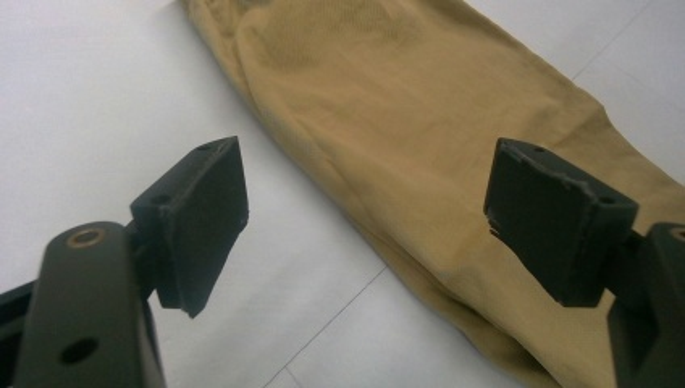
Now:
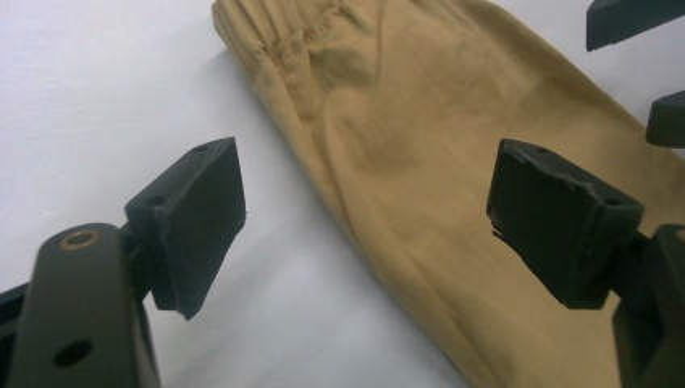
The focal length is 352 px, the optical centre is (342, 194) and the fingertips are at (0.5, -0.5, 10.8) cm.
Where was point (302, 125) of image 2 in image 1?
[223, 39]
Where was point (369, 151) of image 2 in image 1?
[270, 49]
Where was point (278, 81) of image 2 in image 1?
[203, 5]
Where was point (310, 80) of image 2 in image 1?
[229, 4]
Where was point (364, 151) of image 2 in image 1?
[266, 49]
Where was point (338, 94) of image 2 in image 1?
[249, 13]
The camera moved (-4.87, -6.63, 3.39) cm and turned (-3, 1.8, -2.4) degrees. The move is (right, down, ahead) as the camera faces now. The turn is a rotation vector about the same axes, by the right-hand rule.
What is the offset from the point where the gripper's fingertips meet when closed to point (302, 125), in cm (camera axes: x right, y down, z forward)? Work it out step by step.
In image 1: (223, 39)
Lens distortion: small
Corrected for the turn = (223, 39) rotated by (3, -1.8, 2.4) degrees = (215, 9)
Disparity in y = 9 - 125 = -116 px
Pixels from centre = 9 - 194 = -185 px
Depth = (focal length · move down - pixels from centre · move ahead) / disparity = (352 · (-6.63) - (-185) · 3.39) / (-116) = (-2333.76 - (-627.15)) / (-116) = -1706.61 / (-116) = 14.7 cm
Right of the camera = (x - centre x) · depth / focal length = (302 - 342) · 14.7 / 352 = -1.7 cm
Down from the camera = (y - centre y) · depth / focal length = (125 - 194) · 14.7 / 352 = -2.9 cm
From the fingertips = (right, down, depth) - fingertips = (-1.7, -2.9, 14.7) - (0.5, -0.5, 10.8) = (-2.2, -2.4, 3.9) cm
Between the fingers? no
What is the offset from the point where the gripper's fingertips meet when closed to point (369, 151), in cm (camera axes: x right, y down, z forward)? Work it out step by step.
In image 1: (270, 49)
Lens distortion: small
Corrected for the turn = (270, 49) rotated by (3, -1.8, 2.4) degrees = (263, 23)
Disparity in y = 23 - 151 = -128 px
Pixels from centre = 23 - 194 = -171 px
Depth = (focal length · move down - pixels from centre · move ahead) / disparity = (352 · (-6.63) - (-171) · 3.39) / (-128) = (-2333.76 - (-579.69)) / (-128) = -1754.07 / (-128) = 13.7 cm
Right of the camera = (x - centre x) · depth / focal length = (369 - 342) · 13.7 / 352 = 1.1 cm
Down from the camera = (y - centre y) · depth / focal length = (151 - 194) · 13.7 / 352 = -1.7 cm
From the fingertips = (right, down, depth) - fingertips = (1.1, -1.7, 13.7) - (0.5, -0.5, 10.8) = (0.6, -1.2, 2.9) cm
Between the fingers? no
